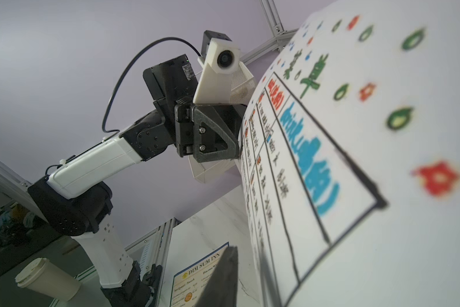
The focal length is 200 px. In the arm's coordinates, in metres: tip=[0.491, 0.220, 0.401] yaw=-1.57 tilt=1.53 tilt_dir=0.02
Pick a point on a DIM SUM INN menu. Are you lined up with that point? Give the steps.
DIM SUM INN menu: pixel (345, 117)
Going straight down, the gripper lands at: (259, 256)
Gap right in the image: about 0.050 m
Gap up in the image: about -0.007 m, after correcting for the viewing angle (in raw pixels, the point is above the landing spot)
Image right, in the arm's axes = (cos(yaw), sin(yaw)) = (cos(-1.57), sin(-1.57)) = (0.001, -1.000)
Image up, in the arm's axes = (-sin(yaw), cos(yaw)) = (1.000, 0.001)
Move = gap right * image right + gap up * image up = 0.050 * (0.001, -1.000) + (-0.007) * (1.000, 0.001) = (-0.007, -0.050) m
Target = tip + move = (0.491, 0.220) + (-0.007, -0.050) = (0.484, 0.170) m
Distance to move = sqrt((-0.007)^2 + (-0.050)^2) = 0.050 m
Lined up (within 0.02 m)? 0.050 >= 0.02, so no
